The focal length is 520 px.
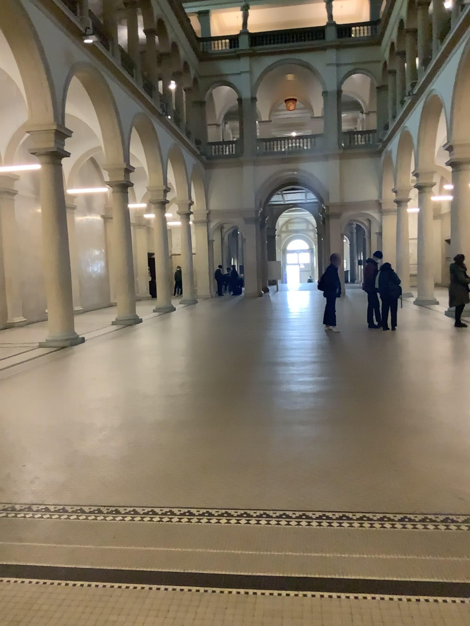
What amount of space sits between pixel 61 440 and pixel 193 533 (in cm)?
210

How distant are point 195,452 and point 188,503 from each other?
0.92 m

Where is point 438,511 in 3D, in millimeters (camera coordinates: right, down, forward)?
(1269, 1275, 3223)

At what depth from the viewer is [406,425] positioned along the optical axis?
15.7 feet

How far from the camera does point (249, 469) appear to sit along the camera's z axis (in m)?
3.99

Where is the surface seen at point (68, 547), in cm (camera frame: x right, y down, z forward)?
(-95, 138, 296)

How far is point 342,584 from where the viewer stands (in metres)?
2.53

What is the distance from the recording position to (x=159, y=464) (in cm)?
415

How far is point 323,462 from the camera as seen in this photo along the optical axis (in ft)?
13.4

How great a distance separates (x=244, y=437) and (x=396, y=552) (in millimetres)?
2054

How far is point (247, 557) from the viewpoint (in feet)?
9.14

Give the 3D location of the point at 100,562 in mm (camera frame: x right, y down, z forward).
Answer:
(-726, 1394, 2818)

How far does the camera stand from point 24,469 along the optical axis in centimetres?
411

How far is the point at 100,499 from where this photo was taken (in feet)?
11.7

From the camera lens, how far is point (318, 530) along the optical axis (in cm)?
303
